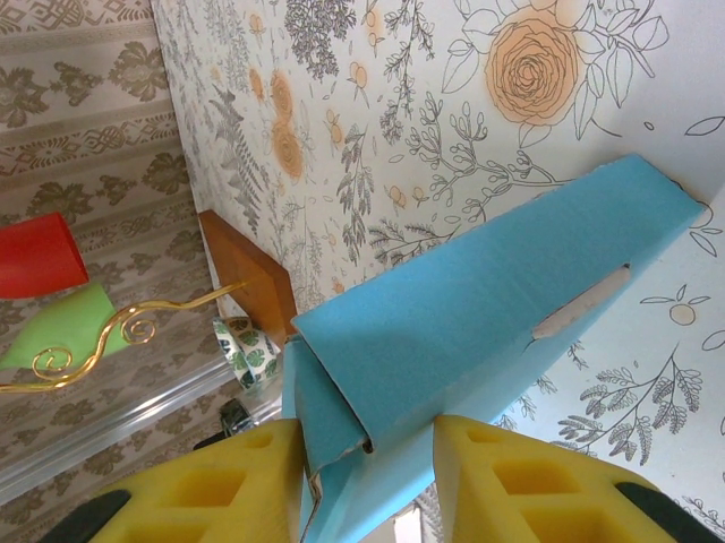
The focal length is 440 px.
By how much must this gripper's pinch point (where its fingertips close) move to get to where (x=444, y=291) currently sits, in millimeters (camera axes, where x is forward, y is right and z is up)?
(2, 16, 31)

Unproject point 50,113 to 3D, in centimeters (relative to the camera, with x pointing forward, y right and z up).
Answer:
(48.0, -34.6, 17.3)

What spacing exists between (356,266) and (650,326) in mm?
204

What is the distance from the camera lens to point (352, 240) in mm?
319

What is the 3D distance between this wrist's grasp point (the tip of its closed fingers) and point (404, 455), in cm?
1.1

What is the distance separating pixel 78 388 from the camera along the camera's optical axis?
2.503ft

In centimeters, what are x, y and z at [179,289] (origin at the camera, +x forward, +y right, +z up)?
(76.5, -32.3, -3.1)

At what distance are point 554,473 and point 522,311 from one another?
3.6 cm

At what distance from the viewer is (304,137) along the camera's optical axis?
315mm

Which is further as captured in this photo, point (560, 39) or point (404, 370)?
point (560, 39)

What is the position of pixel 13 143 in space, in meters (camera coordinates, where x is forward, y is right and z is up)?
(0.475, -0.383, 0.139)

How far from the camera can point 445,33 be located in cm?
18.5

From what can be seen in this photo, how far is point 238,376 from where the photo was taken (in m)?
0.631

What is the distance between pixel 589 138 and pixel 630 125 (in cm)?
1.4

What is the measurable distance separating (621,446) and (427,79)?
0.622 feet

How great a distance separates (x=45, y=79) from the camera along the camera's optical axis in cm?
45.7

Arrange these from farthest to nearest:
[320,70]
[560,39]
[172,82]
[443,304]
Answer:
[172,82]
[320,70]
[560,39]
[443,304]

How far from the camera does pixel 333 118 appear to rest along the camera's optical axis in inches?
10.86

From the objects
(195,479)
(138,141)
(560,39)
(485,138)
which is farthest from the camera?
(138,141)

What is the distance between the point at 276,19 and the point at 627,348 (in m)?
0.273

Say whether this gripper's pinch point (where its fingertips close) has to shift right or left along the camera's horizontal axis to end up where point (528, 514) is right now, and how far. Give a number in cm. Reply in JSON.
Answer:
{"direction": "right", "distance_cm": 2.0}

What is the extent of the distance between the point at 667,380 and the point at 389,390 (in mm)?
143

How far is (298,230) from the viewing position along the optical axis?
1.276 ft

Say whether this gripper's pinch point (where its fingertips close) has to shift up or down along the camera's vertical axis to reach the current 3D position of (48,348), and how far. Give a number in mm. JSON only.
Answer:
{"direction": "down", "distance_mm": 45}

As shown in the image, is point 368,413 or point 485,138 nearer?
point 368,413

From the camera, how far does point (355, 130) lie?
0.264 metres

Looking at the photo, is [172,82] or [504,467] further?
[172,82]
